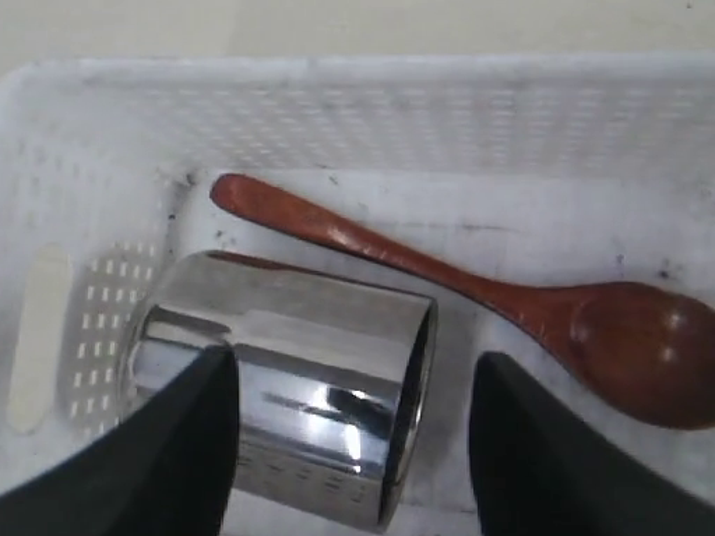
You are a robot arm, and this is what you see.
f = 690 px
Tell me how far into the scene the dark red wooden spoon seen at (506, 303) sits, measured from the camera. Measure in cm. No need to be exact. Around 22 cm.
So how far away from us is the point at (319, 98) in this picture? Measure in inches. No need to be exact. Around 7 in.
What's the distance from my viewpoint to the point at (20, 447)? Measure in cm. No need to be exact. Around 22 cm.
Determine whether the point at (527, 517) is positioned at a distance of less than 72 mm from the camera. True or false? False.
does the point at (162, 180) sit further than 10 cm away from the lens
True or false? True.
